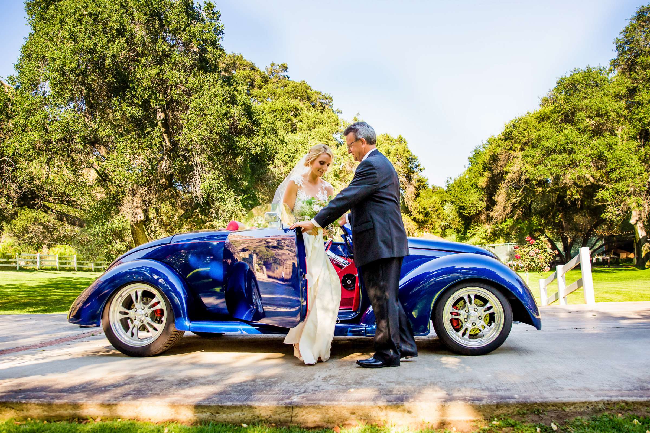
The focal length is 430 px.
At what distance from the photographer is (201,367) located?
3.58 m

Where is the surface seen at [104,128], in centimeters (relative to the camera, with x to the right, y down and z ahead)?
(-731, -292, 1425)

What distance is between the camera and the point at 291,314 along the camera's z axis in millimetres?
3736

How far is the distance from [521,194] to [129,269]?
31.5 meters

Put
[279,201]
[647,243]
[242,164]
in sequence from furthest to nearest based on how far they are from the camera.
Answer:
1. [647,243]
2. [242,164]
3. [279,201]

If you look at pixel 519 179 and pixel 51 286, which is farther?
pixel 519 179

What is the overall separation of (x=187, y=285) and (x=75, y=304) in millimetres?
1109

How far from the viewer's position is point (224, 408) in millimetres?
2557

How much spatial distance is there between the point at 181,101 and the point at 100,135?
9.92ft

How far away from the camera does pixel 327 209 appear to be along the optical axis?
11.8 ft

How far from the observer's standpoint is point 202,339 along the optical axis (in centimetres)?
505

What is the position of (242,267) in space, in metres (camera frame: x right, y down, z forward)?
(-0.75, 0.47, 3.95)

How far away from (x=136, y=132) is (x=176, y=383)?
537 inches

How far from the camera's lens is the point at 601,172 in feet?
78.7

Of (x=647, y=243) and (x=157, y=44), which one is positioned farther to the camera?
(x=647, y=243)

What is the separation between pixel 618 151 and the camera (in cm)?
2264

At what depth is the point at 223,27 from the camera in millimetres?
17219

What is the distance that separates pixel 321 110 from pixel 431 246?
38.0 metres

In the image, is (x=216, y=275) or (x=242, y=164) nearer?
(x=216, y=275)

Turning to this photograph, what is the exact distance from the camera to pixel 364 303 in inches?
154

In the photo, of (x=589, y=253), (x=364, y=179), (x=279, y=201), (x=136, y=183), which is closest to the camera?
(x=364, y=179)

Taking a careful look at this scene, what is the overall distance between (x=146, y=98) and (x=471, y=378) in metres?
14.8

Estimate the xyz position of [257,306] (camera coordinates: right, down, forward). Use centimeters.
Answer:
(-61, 81, 387)
